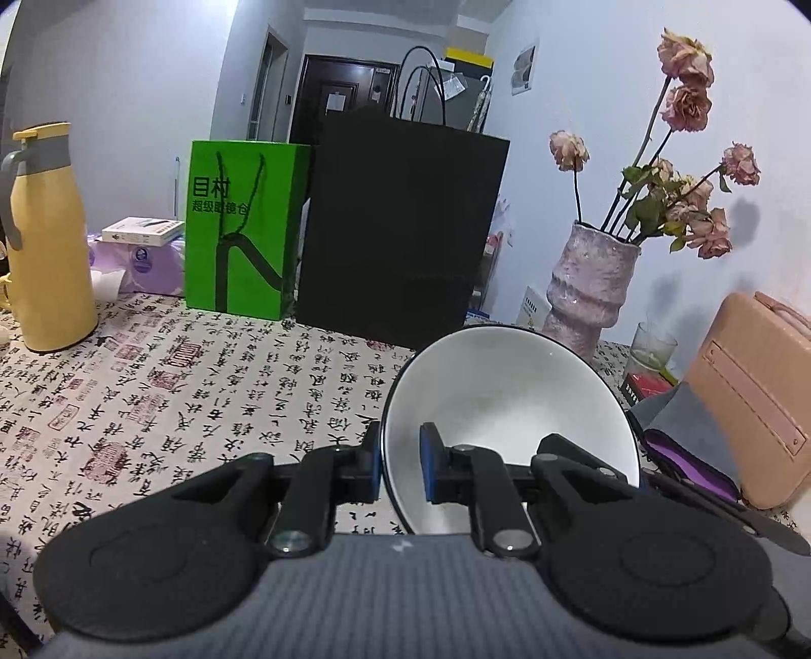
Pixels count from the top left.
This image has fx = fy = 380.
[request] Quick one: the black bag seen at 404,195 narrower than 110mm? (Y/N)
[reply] N
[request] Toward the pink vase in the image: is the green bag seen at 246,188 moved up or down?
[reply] down
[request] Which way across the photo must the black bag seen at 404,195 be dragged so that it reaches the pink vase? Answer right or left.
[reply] right
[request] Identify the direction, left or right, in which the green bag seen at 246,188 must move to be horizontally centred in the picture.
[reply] right
